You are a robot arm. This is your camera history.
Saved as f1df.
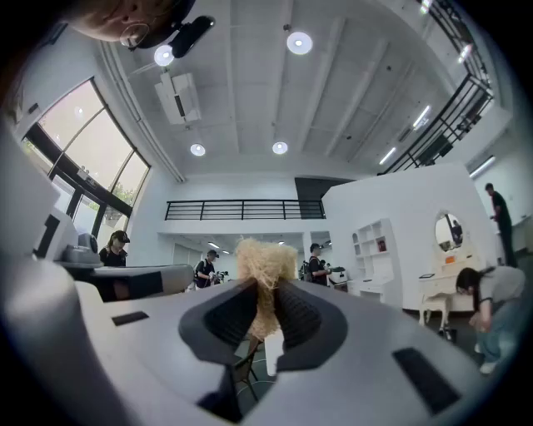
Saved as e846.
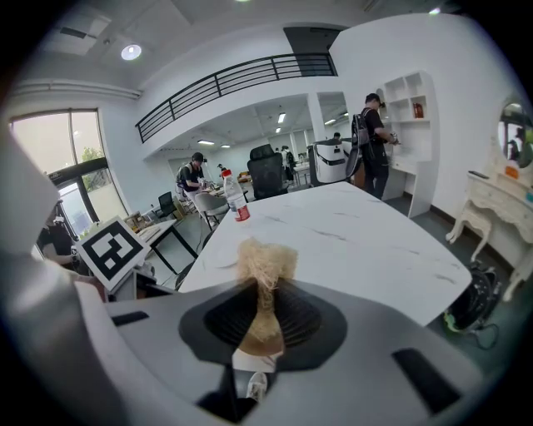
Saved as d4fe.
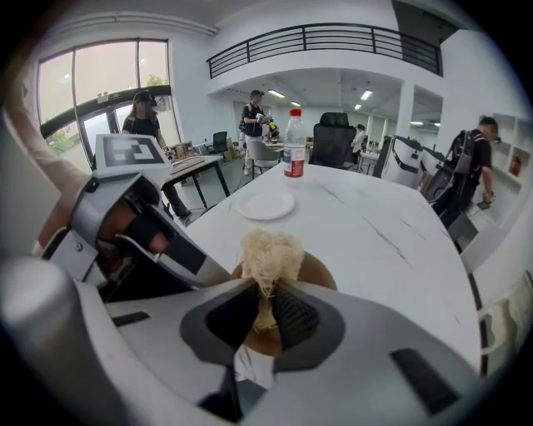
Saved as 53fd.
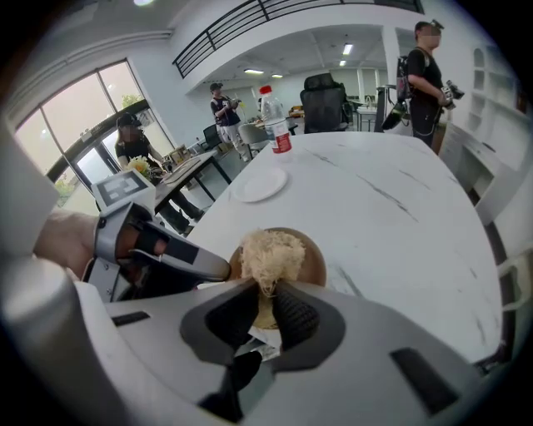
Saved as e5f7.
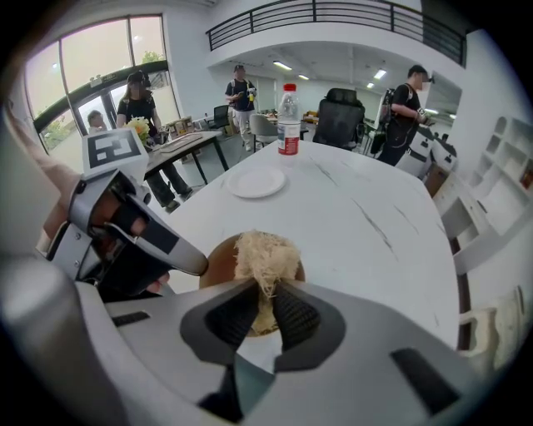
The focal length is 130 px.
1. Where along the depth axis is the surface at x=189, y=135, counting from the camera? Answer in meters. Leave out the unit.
0.93
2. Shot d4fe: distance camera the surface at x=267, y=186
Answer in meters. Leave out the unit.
0.41
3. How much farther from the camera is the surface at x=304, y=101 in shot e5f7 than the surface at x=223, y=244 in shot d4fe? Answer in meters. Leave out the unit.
4.15
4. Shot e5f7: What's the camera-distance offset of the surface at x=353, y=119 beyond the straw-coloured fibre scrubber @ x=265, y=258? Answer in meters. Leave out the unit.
0.84
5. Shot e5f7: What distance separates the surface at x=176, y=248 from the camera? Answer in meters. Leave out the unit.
0.10
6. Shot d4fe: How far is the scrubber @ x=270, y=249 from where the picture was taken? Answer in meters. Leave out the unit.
0.11
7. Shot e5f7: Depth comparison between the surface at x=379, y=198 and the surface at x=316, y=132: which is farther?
surface at x=316, y=132
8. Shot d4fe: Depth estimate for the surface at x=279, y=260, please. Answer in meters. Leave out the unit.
0.10
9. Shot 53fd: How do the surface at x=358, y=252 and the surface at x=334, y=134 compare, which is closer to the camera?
surface at x=358, y=252
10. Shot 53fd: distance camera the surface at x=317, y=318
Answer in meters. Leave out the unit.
0.05
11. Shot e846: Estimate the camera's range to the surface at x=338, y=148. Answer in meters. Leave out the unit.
2.04
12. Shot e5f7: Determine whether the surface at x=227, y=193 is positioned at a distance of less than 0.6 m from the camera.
Yes
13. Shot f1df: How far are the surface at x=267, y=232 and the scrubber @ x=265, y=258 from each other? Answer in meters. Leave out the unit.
3.97
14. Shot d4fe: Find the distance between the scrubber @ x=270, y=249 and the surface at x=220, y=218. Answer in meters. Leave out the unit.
0.22
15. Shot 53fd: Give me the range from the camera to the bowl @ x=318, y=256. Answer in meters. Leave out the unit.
0.13
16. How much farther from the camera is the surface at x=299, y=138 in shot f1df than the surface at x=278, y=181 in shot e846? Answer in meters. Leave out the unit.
3.13
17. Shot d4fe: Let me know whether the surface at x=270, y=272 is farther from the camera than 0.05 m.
Yes
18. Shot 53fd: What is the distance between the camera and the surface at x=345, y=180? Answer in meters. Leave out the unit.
0.26
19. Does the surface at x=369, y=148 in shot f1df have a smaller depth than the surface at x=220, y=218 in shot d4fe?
No
